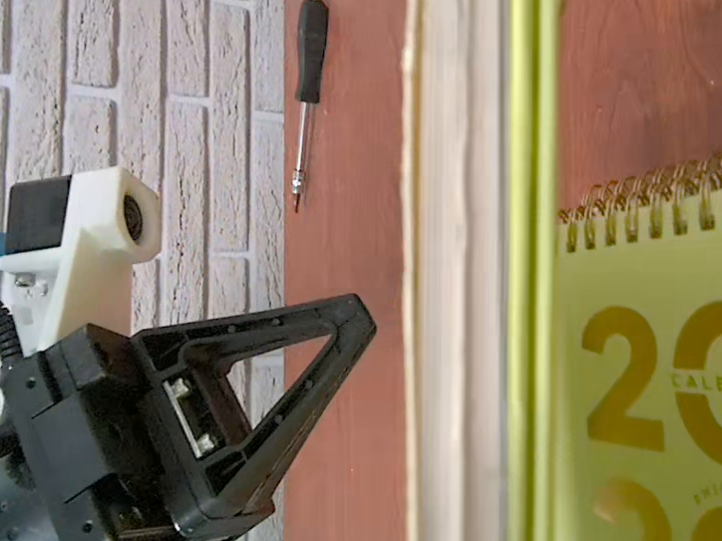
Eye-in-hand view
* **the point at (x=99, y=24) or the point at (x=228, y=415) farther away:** The point at (x=99, y=24)
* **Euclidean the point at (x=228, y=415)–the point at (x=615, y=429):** 141mm
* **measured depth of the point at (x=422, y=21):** 57mm
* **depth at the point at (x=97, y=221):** 271mm
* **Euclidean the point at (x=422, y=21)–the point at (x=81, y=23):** 783mm
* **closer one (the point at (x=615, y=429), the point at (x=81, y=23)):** The point at (x=615, y=429)
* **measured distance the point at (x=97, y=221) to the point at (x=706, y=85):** 227mm
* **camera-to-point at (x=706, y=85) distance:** 219mm
